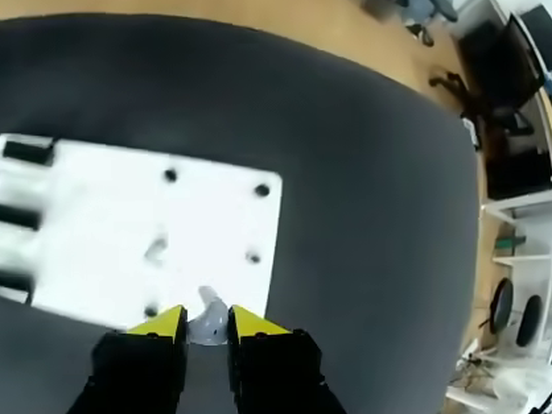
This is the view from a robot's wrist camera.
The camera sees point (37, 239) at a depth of 0.178 meters.
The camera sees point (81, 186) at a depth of 0.199 meters.
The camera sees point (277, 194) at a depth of 0.259 meters.
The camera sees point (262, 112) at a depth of 0.273 meters.
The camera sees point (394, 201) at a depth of 0.316 meters.
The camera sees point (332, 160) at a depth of 0.292 meters.
